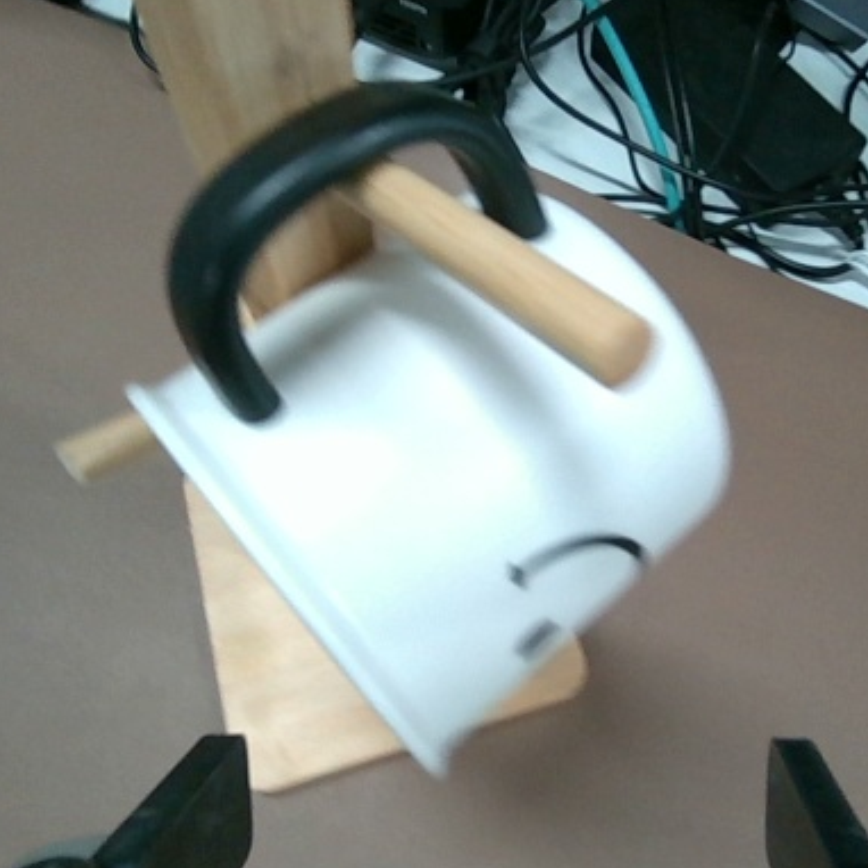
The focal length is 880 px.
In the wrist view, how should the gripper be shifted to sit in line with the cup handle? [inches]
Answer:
left by 0.7 inches, then up by 4.4 inches
